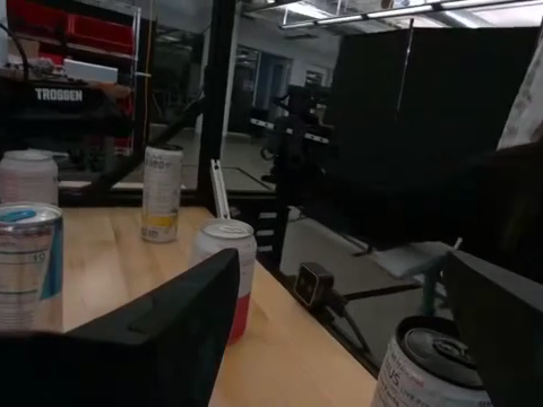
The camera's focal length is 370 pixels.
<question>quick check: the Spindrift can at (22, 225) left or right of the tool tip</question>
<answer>Left, judging by the image.</answer>
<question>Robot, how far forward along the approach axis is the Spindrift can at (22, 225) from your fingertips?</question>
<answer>162 mm in the pointing direction.</answer>
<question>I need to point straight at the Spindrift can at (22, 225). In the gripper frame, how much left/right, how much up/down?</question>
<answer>You'd move 240 mm to the left and 54 mm down.</answer>
